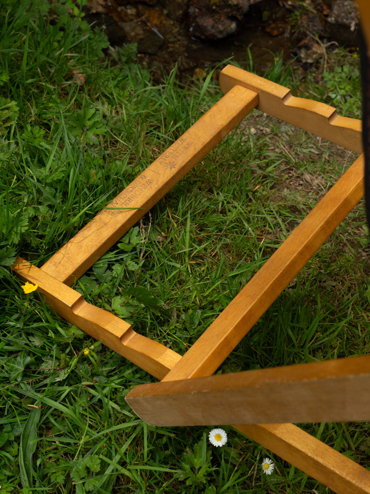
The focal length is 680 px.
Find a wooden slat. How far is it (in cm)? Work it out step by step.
Pixel: (272, 277)
Edges: (173, 380), (363, 156)
Apparent size = √((363 - 173)² + (380 - 156)²) = 294 px
True size ≈ 46.0 cm
Depth = focal length · true size / apparent size = 680 · 46.0 / 294 = 106.4 cm
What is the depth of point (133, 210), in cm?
123.8
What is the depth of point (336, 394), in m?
0.753
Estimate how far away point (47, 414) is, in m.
1.122
